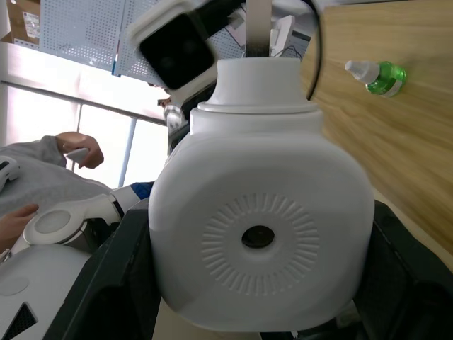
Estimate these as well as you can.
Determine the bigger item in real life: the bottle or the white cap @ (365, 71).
bottle
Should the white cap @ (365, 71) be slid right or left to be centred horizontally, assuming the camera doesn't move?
left
